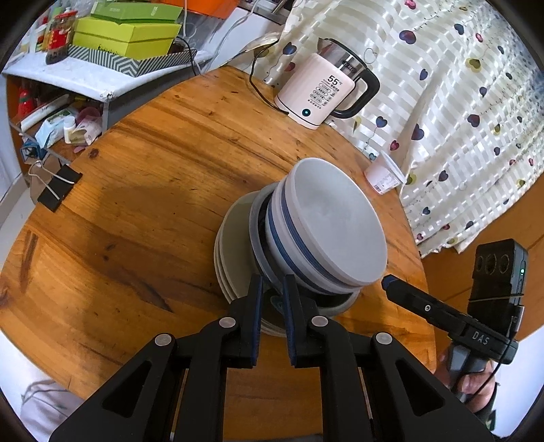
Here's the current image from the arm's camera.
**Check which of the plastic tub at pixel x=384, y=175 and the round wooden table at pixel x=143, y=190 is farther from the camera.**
the plastic tub

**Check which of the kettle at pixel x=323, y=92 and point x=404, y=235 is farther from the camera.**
point x=404, y=235

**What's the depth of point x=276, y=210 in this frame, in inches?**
Looks like 5.3 in.

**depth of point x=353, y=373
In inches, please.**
The depth is 2.0 in.

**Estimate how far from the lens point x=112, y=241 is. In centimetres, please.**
Roughly 13.9 cm from the viewpoint.

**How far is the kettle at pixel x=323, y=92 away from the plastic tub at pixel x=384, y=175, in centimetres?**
Looks like 26.8 cm.

